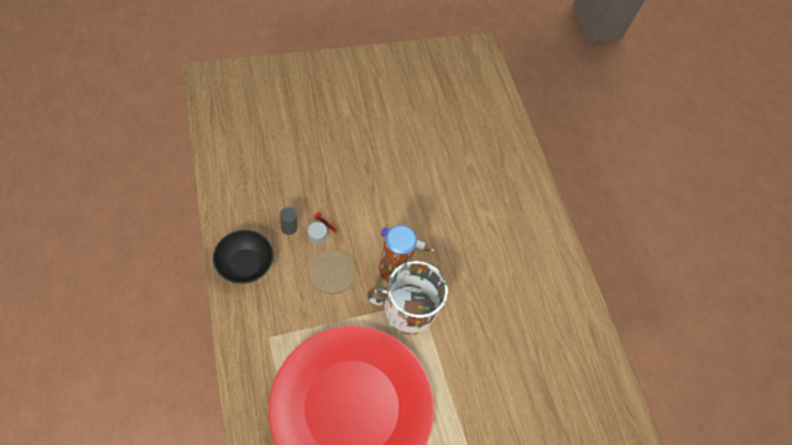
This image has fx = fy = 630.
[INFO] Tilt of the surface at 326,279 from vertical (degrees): 90
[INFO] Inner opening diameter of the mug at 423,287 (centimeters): 9.3
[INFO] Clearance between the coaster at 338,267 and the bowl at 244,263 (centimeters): 6.7
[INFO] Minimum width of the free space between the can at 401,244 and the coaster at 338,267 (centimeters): 4.2
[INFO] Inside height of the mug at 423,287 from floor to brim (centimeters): 9.7
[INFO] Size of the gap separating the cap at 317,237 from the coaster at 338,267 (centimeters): 1.8
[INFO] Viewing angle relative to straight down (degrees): 29
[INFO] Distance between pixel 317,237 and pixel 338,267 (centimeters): 6.6
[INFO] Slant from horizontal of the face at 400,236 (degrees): 0
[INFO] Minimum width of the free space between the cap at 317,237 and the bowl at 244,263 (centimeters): 7.1
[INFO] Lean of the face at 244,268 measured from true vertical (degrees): 90
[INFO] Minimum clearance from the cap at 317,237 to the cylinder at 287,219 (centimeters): 2.2
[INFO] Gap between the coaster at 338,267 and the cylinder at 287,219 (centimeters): 6.2
